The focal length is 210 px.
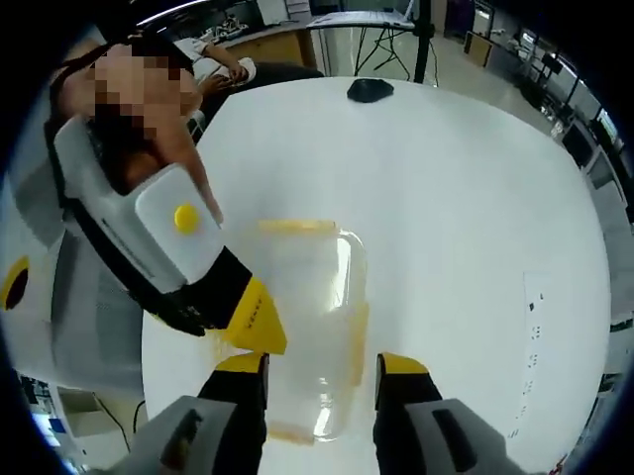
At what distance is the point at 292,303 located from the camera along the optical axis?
22.2 centimetres

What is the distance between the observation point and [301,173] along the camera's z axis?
0.902ft

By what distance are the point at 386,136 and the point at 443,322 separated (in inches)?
10.91

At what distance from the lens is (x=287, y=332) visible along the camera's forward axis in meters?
0.21

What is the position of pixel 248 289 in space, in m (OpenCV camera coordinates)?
(-0.025, 0.013, 0.070)

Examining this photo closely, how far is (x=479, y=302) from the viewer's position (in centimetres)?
18.9

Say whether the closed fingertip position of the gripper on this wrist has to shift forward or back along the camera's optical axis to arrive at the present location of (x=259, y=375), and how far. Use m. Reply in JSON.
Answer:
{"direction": "back", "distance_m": 0.053}

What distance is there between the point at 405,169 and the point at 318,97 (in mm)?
246

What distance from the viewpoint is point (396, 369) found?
3.08 inches

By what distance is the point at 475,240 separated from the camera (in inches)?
8.35

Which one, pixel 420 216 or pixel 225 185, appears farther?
pixel 225 185

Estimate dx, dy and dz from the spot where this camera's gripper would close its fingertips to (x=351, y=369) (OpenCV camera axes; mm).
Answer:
(23, 67, 64)

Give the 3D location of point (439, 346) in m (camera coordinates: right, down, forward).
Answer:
(0.133, 0.104, 0.184)

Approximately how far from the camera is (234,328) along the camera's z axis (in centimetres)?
6.4

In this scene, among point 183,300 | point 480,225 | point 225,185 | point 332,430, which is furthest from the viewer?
point 225,185

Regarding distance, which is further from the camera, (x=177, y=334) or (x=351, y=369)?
(x=177, y=334)

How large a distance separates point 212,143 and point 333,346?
1.348 feet

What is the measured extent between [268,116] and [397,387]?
437 millimetres

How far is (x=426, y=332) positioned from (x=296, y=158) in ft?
0.94

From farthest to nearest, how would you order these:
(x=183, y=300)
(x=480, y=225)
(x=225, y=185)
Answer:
(x=225, y=185)
(x=480, y=225)
(x=183, y=300)

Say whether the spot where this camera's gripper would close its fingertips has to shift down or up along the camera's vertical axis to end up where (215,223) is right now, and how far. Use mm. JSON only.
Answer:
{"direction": "up", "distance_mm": 64}

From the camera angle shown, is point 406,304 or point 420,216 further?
point 420,216

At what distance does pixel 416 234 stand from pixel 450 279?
0.07 metres

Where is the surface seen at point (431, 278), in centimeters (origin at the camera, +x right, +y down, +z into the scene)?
(12.7, 3.0, 20.9)

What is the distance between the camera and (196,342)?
220 millimetres

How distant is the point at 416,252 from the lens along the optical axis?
0.22 m

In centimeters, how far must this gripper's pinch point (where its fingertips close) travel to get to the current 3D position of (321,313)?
8.8
